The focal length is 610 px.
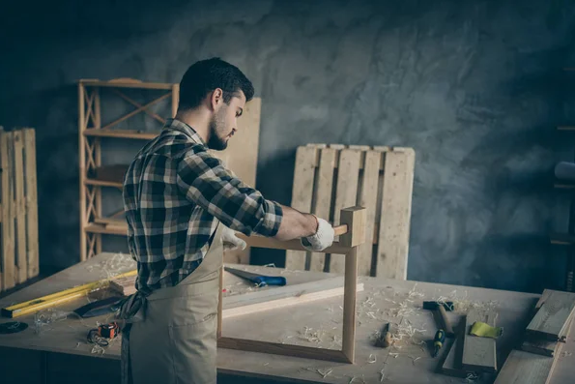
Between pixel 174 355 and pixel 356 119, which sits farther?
pixel 356 119

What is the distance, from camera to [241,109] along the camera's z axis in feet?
8.53

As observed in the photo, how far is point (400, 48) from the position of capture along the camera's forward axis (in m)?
5.55

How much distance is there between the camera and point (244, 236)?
9.41 ft

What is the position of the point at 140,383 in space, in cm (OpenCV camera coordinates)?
(-56, 73, 235)

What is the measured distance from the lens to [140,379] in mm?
2355

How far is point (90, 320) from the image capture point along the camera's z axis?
2.97 metres

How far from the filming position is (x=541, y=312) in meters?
3.03

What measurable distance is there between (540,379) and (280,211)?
1.25 meters

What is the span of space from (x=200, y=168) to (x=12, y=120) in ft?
17.0

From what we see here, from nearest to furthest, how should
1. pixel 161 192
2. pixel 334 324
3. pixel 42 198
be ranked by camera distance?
pixel 161 192
pixel 334 324
pixel 42 198

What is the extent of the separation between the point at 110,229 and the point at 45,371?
3394mm

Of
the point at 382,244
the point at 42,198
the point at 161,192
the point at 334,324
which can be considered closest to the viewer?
the point at 161,192

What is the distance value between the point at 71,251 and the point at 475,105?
4.38 meters

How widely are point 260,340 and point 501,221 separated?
3425 millimetres

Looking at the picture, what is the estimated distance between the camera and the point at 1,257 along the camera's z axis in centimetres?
589

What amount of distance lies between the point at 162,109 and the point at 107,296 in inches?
124

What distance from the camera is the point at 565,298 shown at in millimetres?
3341

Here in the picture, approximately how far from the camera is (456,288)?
361 cm

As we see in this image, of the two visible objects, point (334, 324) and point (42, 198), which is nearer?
point (334, 324)

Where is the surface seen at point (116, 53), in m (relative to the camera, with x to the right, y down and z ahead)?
(-1.73, -1.40, 6.22)

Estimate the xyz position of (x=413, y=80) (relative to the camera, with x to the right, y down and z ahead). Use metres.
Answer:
(1.13, -1.00, 5.55)

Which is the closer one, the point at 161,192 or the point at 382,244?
the point at 161,192
